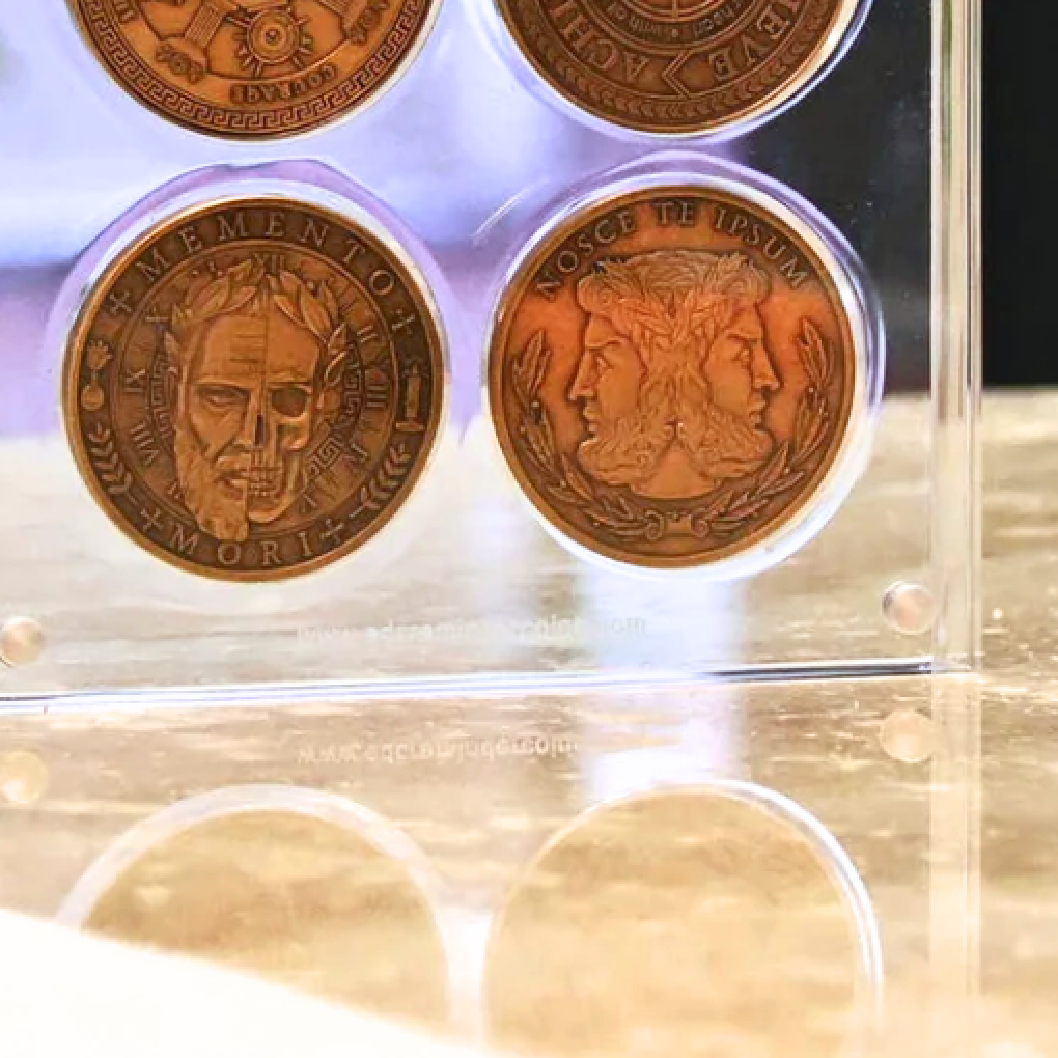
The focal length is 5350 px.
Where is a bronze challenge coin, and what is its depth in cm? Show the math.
Pixel: (254, 386)
Edge pixels: (127, 530), (384, 243)
Apparent span = sqrt((384 - 127)^2 + (530 - 243)^2) = 385 px
Physical span: about 4.0 cm
Depth = focal length * physical span / apparent span = 5350 * 4.0 / 385 = 55.6 cm
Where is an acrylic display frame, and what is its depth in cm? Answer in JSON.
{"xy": [426, 160], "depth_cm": 55.2}
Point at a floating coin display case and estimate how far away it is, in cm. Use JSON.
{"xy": [444, 160], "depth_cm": 55.1}
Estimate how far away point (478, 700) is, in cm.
54.9
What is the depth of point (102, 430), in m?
0.547
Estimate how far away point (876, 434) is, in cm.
56.4
